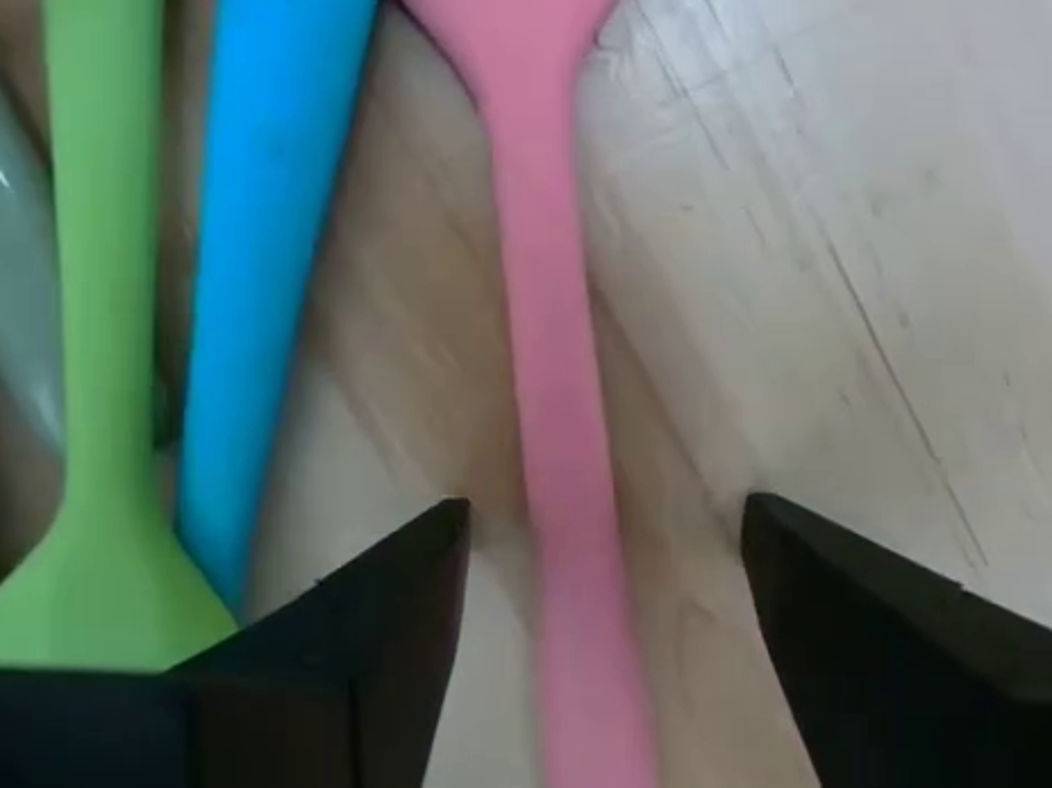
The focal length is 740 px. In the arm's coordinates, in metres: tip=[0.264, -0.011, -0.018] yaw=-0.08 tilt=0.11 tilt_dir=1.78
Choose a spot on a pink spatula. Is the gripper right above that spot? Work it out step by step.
Pink spatula: at (512, 32)
Where the gripper would land: (612, 522)
Offset right in the image ≈ -0.014 m
Offset up in the image ≈ 0.065 m
Image right, in the arm's axes = (cos(yaw), sin(yaw)) = (cos(-0.08), sin(-0.08)) = (0.997, -0.080)
Image up, in the arm's axes = (-sin(yaw), cos(yaw)) = (0.080, 0.997)
Move = offset right * image right + offset up * image up = -0.014 * (0.997, -0.080) + 0.065 * (0.080, 0.997) = (-0.009, 0.066) m
New position = tip + move = (0.264, -0.011) + (-0.009, 0.066) = (0.255, 0.055) m
Distance to move = sqrt((-0.009)^2 + 0.066^2) = 0.067 m
Lined up (within 0.02 m)? 0.067 >= 0.02, so no
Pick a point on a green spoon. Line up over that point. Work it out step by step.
Green spoon: at (103, 602)
Where the gripper would land: (612, 522)
Offset right in the image ≈ -0.066 m
Offset up in the image ≈ -0.004 m
Image right, in the arm's axes = (cos(yaw), sin(yaw)) = (cos(-0.08), sin(-0.08)) = (0.997, -0.080)
Image up, in the arm's axes = (-sin(yaw), cos(yaw)) = (0.080, 0.997)
Move = offset right * image right + offset up * image up = -0.066 * (0.997, -0.080) + (-0.004) * (0.080, 0.997) = (-0.066, 0.001) m
New position = tip + move = (0.264, -0.011) + (-0.066, 0.001) = (0.198, -0.010) m
Distance to move = sqrt((-0.066)^2 + 0.001^2) = 0.066 m
Lined up before the move (within 0.02 m)? 0.066 >= 0.02, so no
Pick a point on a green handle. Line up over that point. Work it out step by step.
Green handle: at (103, 466)
Where the gripper would land: (612, 522)
Offset right in the image ≈ -0.065 m
Offset up in the image ≈ 0.013 m
Image right, in the arm's axes = (cos(yaw), sin(yaw)) = (cos(-0.08), sin(-0.08)) = (0.997, -0.080)
Image up, in the arm's axes = (-sin(yaw), cos(yaw)) = (0.080, 0.997)
Move = offset right * image right + offset up * image up = -0.065 * (0.997, -0.080) + 0.013 * (0.080, 0.997) = (-0.064, 0.018) m
New position = tip + move = (0.264, -0.011) + (-0.064, 0.018) = (0.200, 0.007) m
Distance to move = sqrt((-0.064)^2 + 0.018^2) = 0.066 m
Lined up before the move (within 0.02 m)? 0.066 >= 0.02, so no
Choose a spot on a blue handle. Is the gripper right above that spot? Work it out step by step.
Blue handle: at (296, 30)
Where the gripper would land: (612, 522)
Offset right in the image ≈ -0.037 m
Offset up in the image ≈ 0.063 m
Image right, in the arm's axes = (cos(yaw), sin(yaw)) = (cos(-0.08), sin(-0.08)) = (0.997, -0.080)
Image up, in the arm's axes = (-sin(yaw), cos(yaw)) = (0.080, 0.997)
Move = offset right * image right + offset up * image up = -0.037 * (0.997, -0.080) + 0.063 * (0.080, 0.997) = (-0.032, 0.066) m
New position = tip + move = (0.264, -0.011) + (-0.032, 0.066) = (0.232, 0.055) m
Distance to move = sqrt((-0.032)^2 + 0.066^2) = 0.073 m
Lined up (within 0.02 m)? 0.073 >= 0.02, so no
